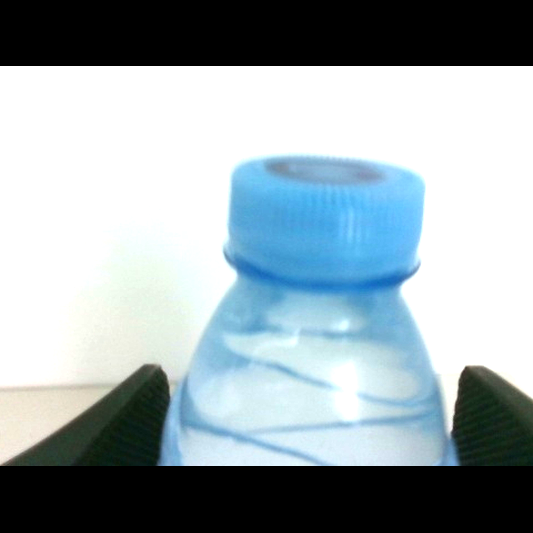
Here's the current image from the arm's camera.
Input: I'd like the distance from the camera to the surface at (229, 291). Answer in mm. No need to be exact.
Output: 281 mm.
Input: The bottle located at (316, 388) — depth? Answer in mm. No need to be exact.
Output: 273 mm.
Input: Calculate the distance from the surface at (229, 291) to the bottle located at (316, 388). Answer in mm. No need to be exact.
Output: 72 mm.
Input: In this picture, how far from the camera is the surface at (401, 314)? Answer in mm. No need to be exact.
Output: 282 mm.
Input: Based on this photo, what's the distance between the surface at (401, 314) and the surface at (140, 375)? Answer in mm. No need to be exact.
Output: 201 mm.
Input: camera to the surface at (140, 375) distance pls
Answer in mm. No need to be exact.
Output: 110 mm.
